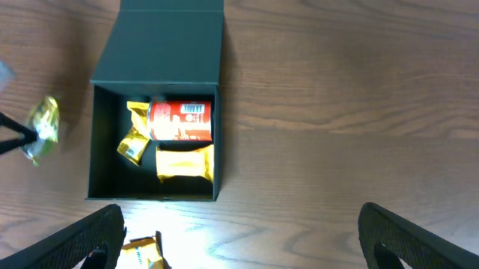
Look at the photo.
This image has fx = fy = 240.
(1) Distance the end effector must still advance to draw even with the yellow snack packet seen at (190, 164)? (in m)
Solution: 0.279 meters
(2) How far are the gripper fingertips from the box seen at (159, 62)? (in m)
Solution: 0.360 meters
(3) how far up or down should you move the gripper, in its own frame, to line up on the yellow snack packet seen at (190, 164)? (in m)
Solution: down 0.146 meters
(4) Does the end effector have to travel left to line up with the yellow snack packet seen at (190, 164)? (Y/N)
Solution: Y
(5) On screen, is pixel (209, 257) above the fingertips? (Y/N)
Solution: N
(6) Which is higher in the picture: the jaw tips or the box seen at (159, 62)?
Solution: the box seen at (159, 62)
